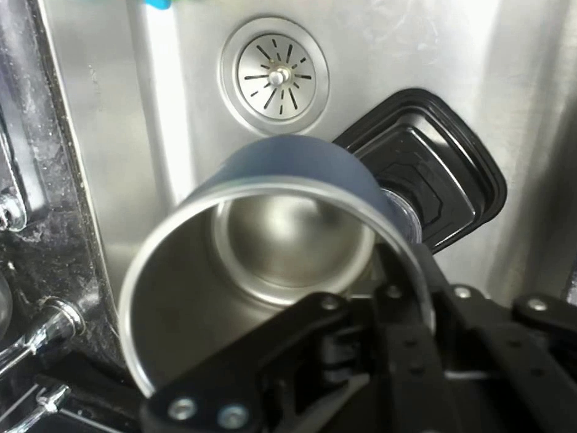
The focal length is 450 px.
Which one's further back, the point at x=116, y=23 or the point at x=342, y=193?
A. the point at x=342, y=193
B. the point at x=116, y=23
Answer:
B
Compare the depth of the point at x=70, y=417 and the point at x=236, y=319. Which is farther?
A. the point at x=236, y=319
B. the point at x=70, y=417
Answer:
B
I want to know how far the point at x=278, y=15 is from the camera.
A. 42 centimetres
B. 61 centimetres
Answer:
A
Judging by depth only, is the point at x=521, y=121 nearer to the viewer than the point at x=123, y=238?
A. No
B. Yes
Answer:
B
I want to know how far the point at x=116, y=23 is from the point at x=278, y=15.
A. 61 centimetres
B. 31 centimetres
C. 118 centimetres
D. 16 centimetres
Answer:
D
